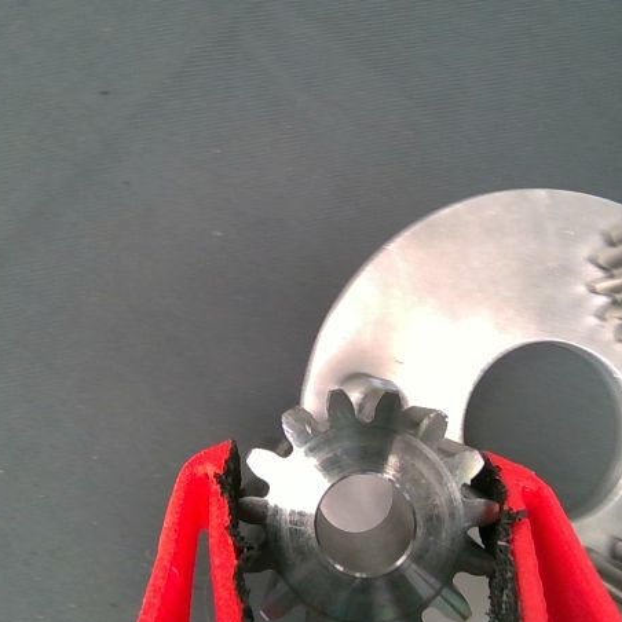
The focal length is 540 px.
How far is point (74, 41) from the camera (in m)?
0.151
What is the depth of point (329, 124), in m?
0.155
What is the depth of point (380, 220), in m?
0.154
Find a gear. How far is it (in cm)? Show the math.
Location: (366, 560)
Opposite edges: (247, 521), (470, 527)
Apparent span = √((470 − 247)² + (527 − 521)²) = 223 px
Actual span ≈ 3.5 cm
Depth = focal length × actual span ÷ apparent span = 540 × 3.5 ÷ 223 = 8.5 cm
